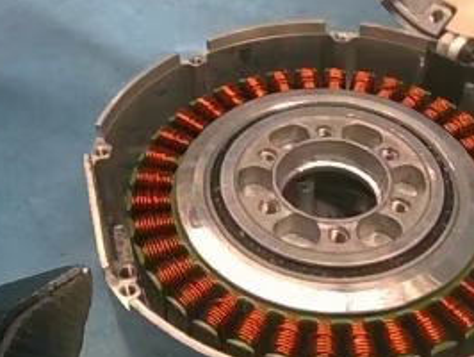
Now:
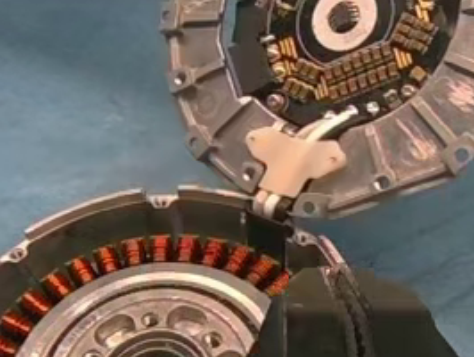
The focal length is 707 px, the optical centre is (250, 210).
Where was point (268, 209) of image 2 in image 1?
[453, 51]
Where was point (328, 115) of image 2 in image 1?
out of view
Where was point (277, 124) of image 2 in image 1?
out of view
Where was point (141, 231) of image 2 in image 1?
[315, 63]
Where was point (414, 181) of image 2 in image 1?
out of view
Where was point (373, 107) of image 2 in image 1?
out of view
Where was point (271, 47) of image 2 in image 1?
out of view
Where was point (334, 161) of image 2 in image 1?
out of view
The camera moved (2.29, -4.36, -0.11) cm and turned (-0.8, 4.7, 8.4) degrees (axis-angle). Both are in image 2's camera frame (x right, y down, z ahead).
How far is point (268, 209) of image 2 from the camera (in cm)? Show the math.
Match in image 1: (453, 51)
Lens distortion: small
With the camera's turn undone = (453, 51) rotated by (0.8, -4.7, -8.4) degrees = (367, 20)
Shift in y = 20 - 209 = -189 px
Pixels from centre = 20 - 210 = -190 px
Depth = (focal length × move down - pixels from centre × move ahead) / shift = (707 × (-4.36) - (-190) × (-0.11)) / (-189) = (-3082.52 - 20.9) / (-189) = -3103.42 / (-189) = 16.4 cm
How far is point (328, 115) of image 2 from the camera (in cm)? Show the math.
Match in image 1: out of view, so can't triangulate
Depth by eye ≈ 16.6 cm
